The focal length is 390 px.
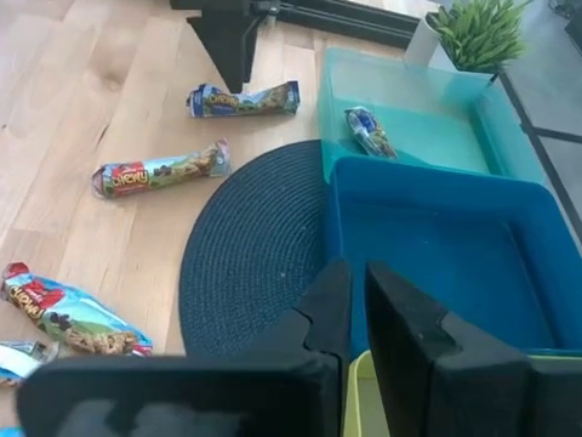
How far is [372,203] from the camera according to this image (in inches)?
17.66

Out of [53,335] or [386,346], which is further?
[53,335]

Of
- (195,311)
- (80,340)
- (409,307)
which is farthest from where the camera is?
(195,311)

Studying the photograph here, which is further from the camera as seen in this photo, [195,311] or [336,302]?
[195,311]

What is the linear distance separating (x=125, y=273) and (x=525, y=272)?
43.0 centimetres

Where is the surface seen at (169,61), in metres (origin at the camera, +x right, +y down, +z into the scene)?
(-0.160, -0.207, 0.523)

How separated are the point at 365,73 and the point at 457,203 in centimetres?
22.5

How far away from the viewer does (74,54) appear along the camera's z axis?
1.618ft

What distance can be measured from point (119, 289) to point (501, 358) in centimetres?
34.1

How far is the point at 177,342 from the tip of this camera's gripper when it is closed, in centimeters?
26.1

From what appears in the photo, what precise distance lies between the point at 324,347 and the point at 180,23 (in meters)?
0.620

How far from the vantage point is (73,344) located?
0.983ft

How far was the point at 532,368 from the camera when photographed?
3.5 centimetres

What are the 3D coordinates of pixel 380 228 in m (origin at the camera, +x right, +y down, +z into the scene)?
(0.102, 0.012, 0.438)

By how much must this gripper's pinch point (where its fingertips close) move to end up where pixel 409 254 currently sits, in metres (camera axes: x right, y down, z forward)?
(0.114, 0.022, 0.319)

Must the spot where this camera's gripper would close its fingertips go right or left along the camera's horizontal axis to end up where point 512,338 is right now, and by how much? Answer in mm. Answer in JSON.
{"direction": "right", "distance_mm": 215}

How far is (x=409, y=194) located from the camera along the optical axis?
438mm

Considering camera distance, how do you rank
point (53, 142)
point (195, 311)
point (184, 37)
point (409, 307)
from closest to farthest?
point (409, 307) → point (195, 311) → point (53, 142) → point (184, 37)

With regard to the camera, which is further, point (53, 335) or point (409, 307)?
point (53, 335)

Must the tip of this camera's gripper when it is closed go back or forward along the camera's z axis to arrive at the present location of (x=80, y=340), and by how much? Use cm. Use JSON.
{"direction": "forward", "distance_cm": 18.8}

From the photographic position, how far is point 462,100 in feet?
1.872

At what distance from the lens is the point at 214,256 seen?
377 millimetres

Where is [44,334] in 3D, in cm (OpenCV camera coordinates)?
(-18.9, 8.9, 31.2)

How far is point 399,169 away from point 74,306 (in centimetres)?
31.8

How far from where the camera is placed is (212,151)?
41.5cm

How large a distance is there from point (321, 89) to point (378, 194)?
17.5 centimetres

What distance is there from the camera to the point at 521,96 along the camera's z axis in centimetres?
255.2
